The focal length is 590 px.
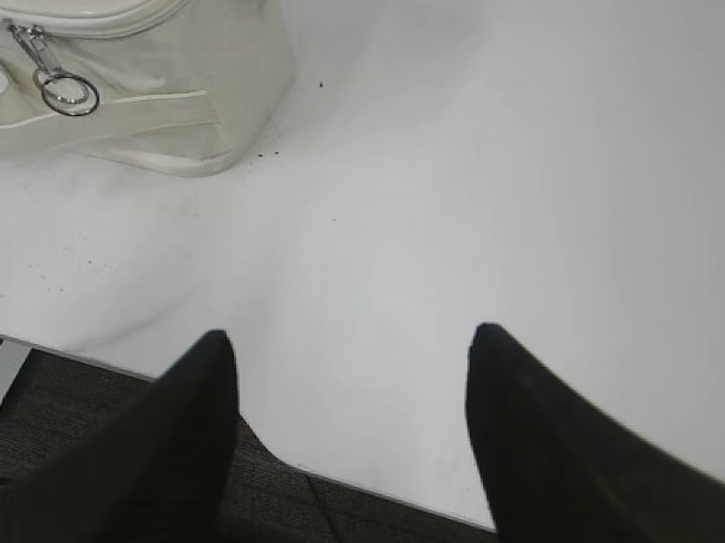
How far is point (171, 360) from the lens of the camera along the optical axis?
1.095 feet

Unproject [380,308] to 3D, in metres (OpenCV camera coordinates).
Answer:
(0.010, 0.021, 0.340)

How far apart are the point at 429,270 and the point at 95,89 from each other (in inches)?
8.25

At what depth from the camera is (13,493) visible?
0.225 feet

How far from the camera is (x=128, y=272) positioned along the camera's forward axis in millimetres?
361

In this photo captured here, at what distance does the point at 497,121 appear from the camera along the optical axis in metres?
0.396

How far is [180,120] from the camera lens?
0.342m

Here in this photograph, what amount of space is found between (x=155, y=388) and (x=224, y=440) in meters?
0.021

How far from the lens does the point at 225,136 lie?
1.195ft

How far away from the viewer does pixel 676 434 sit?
0.982 feet

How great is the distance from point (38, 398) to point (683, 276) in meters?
1.078

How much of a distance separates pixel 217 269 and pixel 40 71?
141 mm

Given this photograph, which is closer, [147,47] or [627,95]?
[147,47]

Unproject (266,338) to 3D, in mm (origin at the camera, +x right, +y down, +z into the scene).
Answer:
(-55, 38, 336)

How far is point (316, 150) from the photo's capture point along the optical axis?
0.394m

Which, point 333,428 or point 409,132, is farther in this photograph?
point 409,132

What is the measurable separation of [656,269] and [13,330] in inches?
14.76

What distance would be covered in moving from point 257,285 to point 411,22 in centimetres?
24.0

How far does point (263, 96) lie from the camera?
38.9cm

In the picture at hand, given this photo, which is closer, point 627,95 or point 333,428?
point 333,428

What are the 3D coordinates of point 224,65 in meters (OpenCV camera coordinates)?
(-0.078, -0.117, 0.332)
